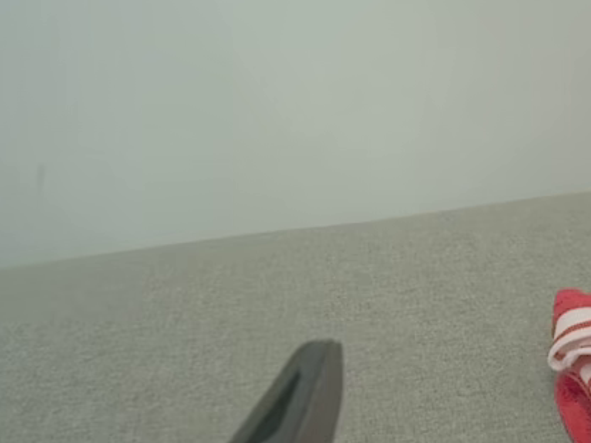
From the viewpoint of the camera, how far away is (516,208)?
42.3 centimetres

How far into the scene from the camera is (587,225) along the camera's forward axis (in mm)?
377

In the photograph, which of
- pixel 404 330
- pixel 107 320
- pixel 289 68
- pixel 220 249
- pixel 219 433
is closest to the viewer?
pixel 219 433

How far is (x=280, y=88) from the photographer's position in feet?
1.82

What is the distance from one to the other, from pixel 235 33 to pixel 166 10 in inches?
1.77

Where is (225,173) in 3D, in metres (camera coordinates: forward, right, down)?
(0.580, -0.049, -0.035)

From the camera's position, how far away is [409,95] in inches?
21.82

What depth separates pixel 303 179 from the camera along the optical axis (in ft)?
1.91

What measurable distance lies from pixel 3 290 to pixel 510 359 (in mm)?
256

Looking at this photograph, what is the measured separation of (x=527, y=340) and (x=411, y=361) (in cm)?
5.0

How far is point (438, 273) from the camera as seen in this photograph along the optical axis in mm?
338

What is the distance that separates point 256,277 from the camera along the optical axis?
361 millimetres

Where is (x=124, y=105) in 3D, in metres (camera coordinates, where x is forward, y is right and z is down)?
(0.566, -0.114, -0.079)

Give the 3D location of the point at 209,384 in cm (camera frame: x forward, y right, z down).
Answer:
(27.6, -3.2, 6.1)

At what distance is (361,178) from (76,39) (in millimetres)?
212

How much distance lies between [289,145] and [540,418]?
1.234 ft

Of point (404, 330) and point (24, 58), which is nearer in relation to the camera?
point (404, 330)

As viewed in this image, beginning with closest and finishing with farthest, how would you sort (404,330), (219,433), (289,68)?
1. (219,433)
2. (404,330)
3. (289,68)

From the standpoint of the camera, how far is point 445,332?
11.19 inches

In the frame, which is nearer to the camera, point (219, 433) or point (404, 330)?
point (219, 433)

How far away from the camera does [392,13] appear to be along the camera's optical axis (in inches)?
21.05

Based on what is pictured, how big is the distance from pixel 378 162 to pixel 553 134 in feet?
0.48

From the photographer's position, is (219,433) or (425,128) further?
(425,128)
